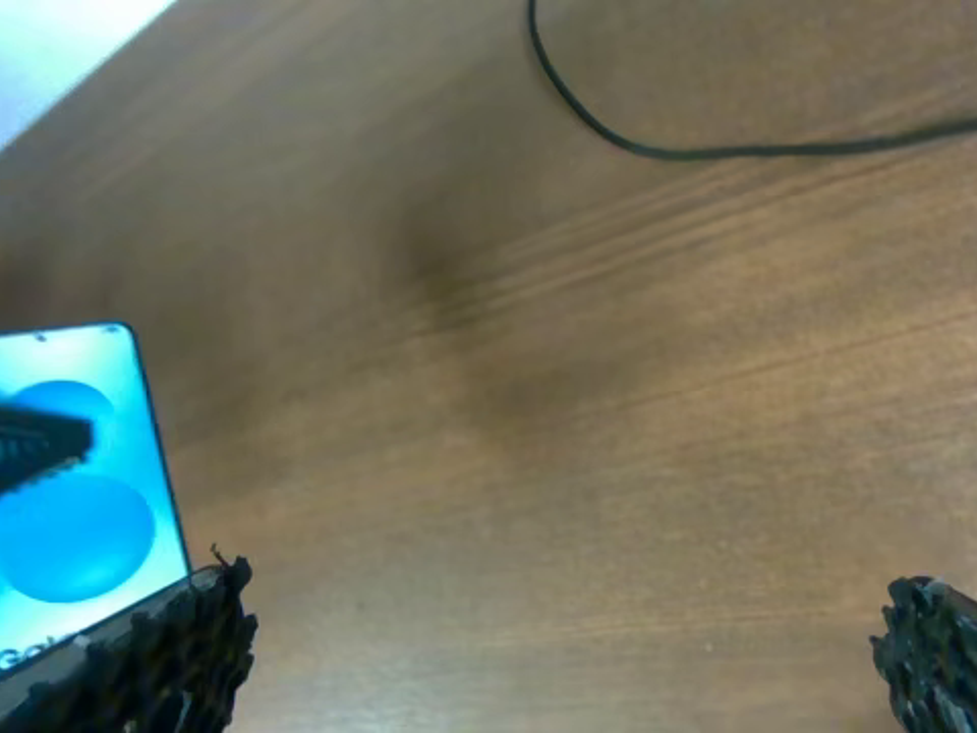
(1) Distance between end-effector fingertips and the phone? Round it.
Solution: 28 cm.
